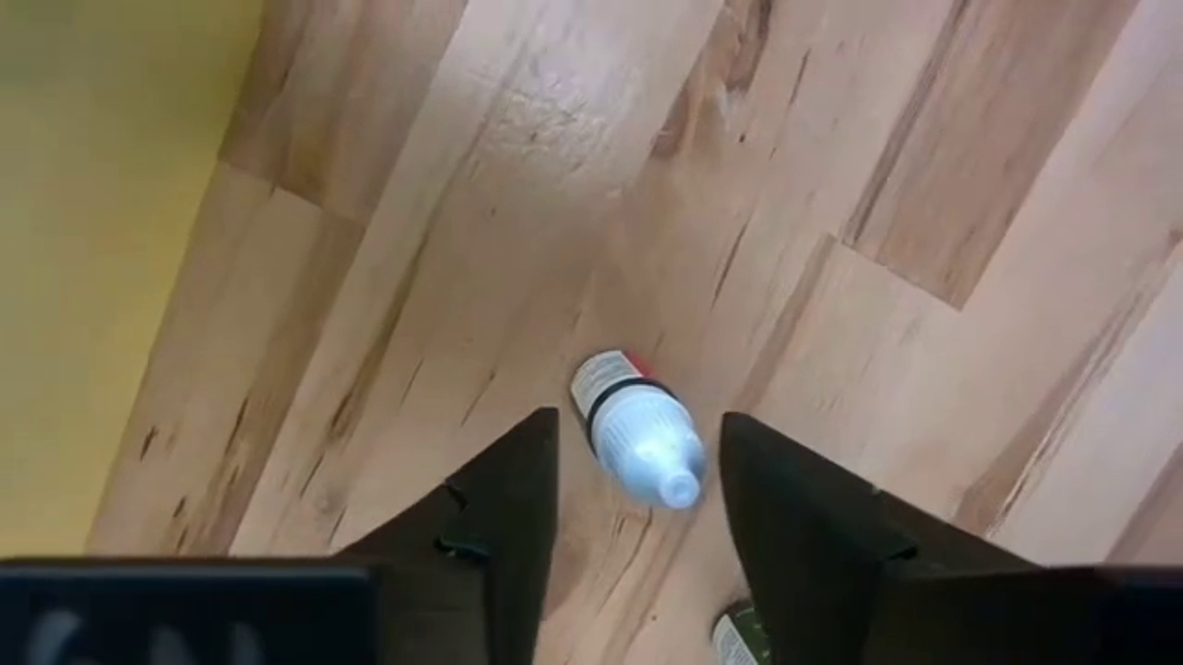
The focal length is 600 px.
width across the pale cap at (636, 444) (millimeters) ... 16
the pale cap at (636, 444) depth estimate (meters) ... 0.095
